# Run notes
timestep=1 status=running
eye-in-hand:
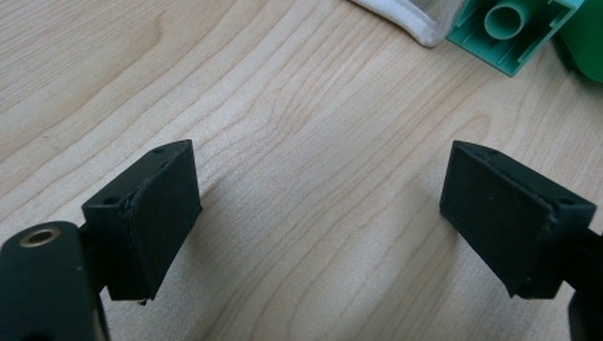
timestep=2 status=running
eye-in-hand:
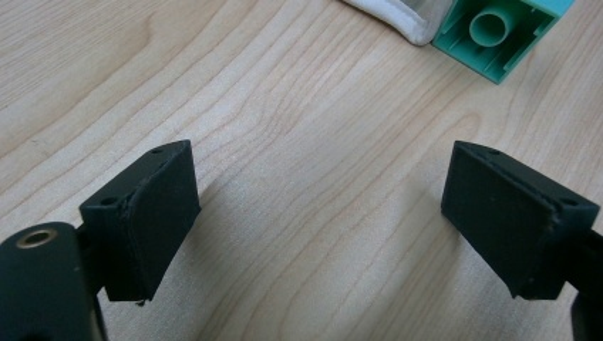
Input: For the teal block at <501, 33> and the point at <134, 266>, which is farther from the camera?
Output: teal block at <501, 33>
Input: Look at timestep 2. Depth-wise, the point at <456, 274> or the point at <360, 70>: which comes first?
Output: point at <456, 274>
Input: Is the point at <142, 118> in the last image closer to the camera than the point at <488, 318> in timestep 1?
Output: nope
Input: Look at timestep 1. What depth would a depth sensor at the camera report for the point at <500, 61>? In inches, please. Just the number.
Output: 4.9
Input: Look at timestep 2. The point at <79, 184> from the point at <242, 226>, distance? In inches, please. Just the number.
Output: 2.3
